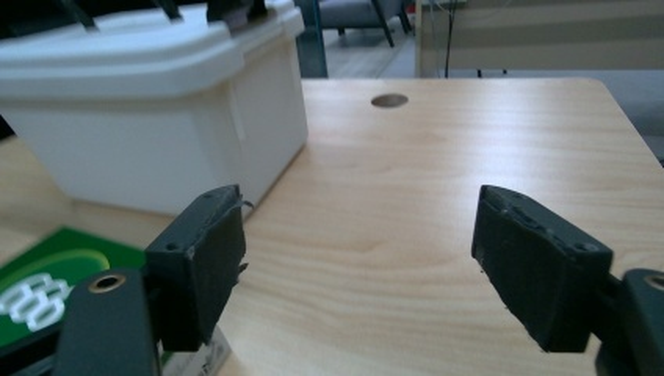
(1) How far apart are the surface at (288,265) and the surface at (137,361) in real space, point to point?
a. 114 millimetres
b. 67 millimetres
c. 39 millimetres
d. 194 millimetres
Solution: d
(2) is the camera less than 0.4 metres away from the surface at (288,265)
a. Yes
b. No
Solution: a
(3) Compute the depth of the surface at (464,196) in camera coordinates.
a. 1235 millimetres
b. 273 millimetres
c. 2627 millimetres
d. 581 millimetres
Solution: b
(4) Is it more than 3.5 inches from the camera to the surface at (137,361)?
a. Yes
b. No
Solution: b
